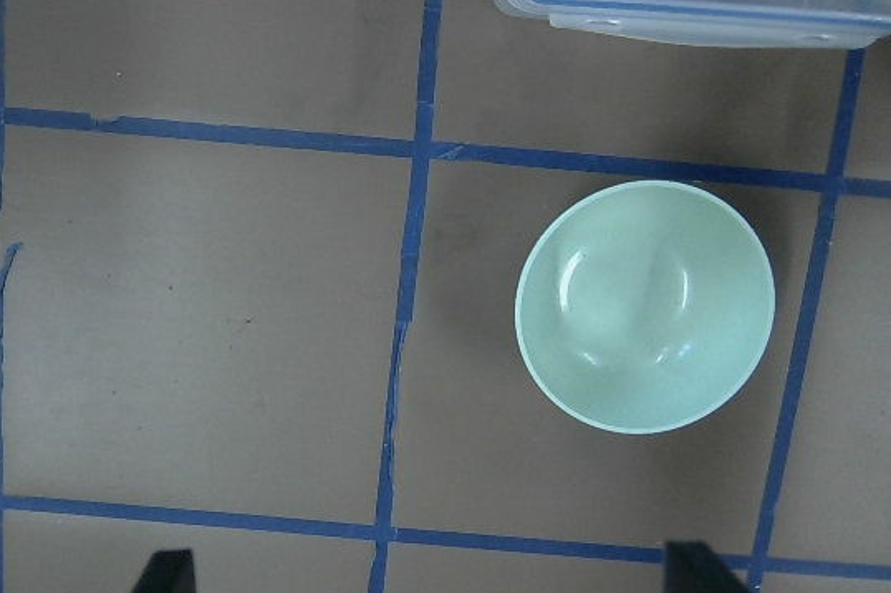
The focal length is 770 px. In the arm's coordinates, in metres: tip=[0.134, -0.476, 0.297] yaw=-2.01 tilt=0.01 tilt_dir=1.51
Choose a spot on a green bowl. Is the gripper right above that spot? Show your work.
Green bowl: pixel (646, 300)
Where the gripper would land: (396, 321)
Error right in the image ≈ 0.147 m
Error up in the image ≈ 0.010 m
Image right, in the arm's axes = (cos(yaw), sin(yaw)) = (cos(-2.01), sin(-2.01)) = (-0.425, -0.905)
Image up, in the arm's axes = (-sin(yaw), cos(yaw)) = (0.905, -0.425)
Move = error right × image right + error up × image up = 0.147 × (-0.425, -0.905) + 0.010 × (0.905, -0.425) = (-0.053, -0.137) m
Target = tip + move = (0.134, -0.476) + (-0.053, -0.137) = (0.081, -0.613) m
Distance to move = √((-0.053)² + (-0.137)²) = 0.147 m
Lined up (within 0.02 m)? 0.147 ≥ 0.02, so no
